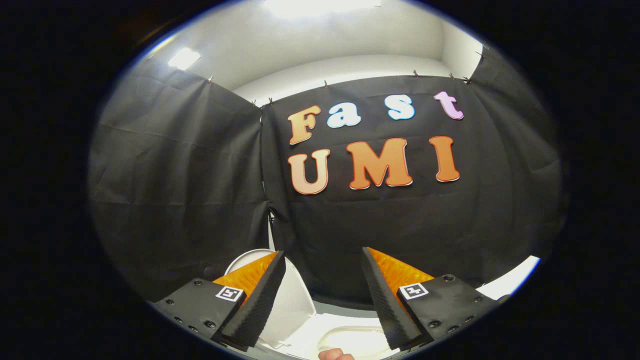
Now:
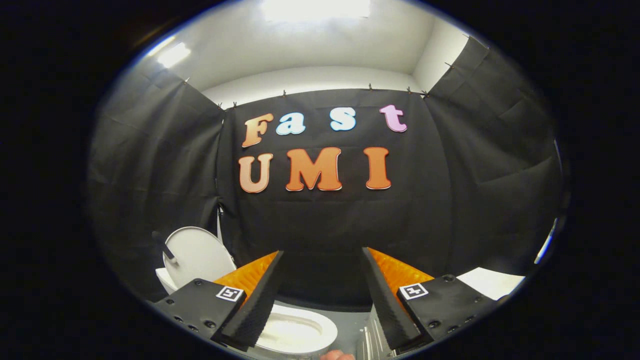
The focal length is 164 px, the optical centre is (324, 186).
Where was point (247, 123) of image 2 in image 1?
[290, 118]
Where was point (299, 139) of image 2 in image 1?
[356, 131]
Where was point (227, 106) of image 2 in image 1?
[262, 102]
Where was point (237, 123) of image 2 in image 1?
[278, 119]
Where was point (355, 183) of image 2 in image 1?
[424, 176]
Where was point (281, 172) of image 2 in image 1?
[341, 169]
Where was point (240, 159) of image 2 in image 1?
[290, 158]
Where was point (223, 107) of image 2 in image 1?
[257, 104]
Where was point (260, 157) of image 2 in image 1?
[314, 154]
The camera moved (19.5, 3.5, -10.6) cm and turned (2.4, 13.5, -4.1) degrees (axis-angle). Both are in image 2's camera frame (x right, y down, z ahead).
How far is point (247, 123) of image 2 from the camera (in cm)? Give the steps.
In image 1: (290, 118)
Lens distortion: too large to triangulate
Estimated depth ≈ 138.6 cm
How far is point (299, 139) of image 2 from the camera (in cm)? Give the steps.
In image 1: (356, 131)
Lens distortion: too large to triangulate
Estimated depth ≈ 122.3 cm
